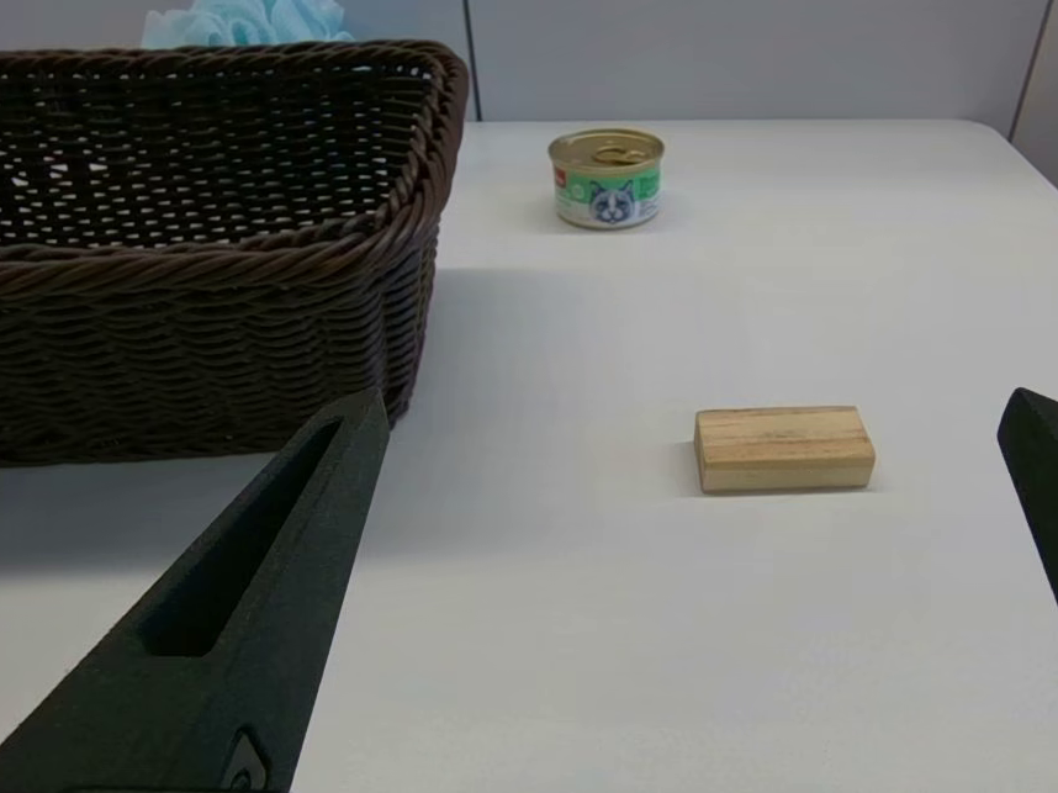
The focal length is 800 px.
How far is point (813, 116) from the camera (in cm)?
68.5
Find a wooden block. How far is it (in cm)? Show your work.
Position in the image: (786, 447)
Opposite edges: (696, 452), (873, 446)
Apparent size = sqrt((873 - 696)^2 + (452 - 446)^2) = 177 px
Physical size ≈ 7.3 cm
Distance = focal length * physical size / apparent size = 800 * 7.3 / 177 = 33.0 cm
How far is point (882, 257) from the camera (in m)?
0.491
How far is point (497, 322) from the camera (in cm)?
44.1
